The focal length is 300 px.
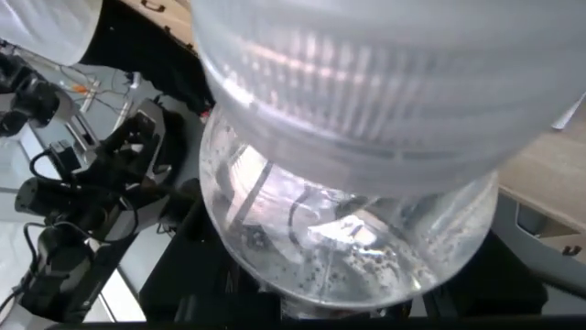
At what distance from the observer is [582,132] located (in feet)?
1.481

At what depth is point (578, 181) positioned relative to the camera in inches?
17.35

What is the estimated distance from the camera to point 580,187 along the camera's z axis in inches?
17.25

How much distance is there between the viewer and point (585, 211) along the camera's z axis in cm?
42.9
